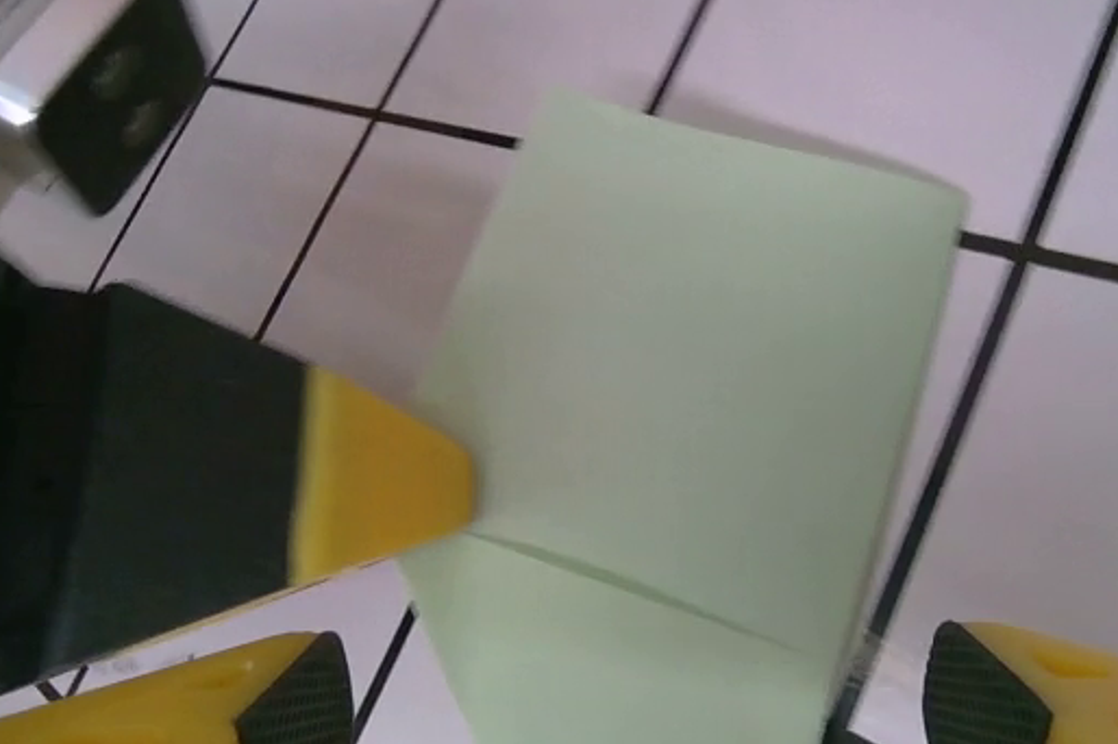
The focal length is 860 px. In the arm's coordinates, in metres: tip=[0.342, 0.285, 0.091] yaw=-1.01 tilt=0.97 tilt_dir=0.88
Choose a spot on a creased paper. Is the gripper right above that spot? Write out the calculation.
Creased paper: at (697, 370)
Going straight down, the gripper lands at: (823, 706)
Gap right in the image ≈ -0.020 m
Gap up in the image ≈ 0.072 m
Image right, in the arm's axes = (cos(yaw), sin(yaw)) = (cos(-1.01), sin(-1.01)) = (0.532, -0.847)
Image up, in the arm's axes = (-sin(yaw), cos(yaw)) = (0.847, 0.532)
Move = gap right × image right + gap up × image up = -0.020 × (0.532, -0.847) + 0.072 × (0.847, 0.532) = (0.050, 0.055) m
Target = tip + move = (0.342, 0.285) + (0.050, 0.055) = (0.392, 0.340) m
Distance to move = √(0.050² + 0.055²) = 0.074 m
Lined up (within 0.02 m)? 0.074 ≥ 0.02, so no
